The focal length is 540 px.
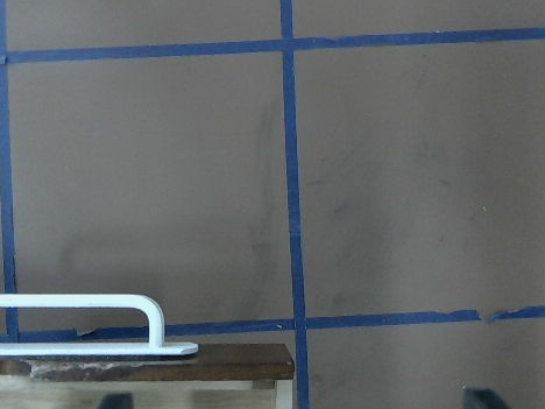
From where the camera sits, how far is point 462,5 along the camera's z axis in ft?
1.526

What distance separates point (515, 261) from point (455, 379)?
4.49 inches

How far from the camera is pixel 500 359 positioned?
472mm

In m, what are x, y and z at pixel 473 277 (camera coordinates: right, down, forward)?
(0.173, 0.063, 0.470)

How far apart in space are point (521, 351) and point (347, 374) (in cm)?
15.2

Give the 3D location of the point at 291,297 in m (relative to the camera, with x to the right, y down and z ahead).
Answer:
(0.016, 0.080, 0.464)

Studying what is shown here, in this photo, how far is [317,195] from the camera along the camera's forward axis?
0.463m

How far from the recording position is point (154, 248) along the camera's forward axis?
458 millimetres

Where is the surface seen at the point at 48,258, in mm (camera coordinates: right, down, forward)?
(-191, 46, 455)

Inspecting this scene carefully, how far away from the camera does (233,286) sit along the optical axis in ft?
1.514

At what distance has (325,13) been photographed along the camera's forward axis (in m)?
0.460

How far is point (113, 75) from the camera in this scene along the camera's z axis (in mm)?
454

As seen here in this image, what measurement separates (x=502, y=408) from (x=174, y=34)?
1.320ft

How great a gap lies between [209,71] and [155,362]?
0.854 ft

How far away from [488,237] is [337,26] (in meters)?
0.223

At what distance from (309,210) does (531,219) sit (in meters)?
0.193

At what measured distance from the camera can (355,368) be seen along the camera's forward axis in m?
0.467

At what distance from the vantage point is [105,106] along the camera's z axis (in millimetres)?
454
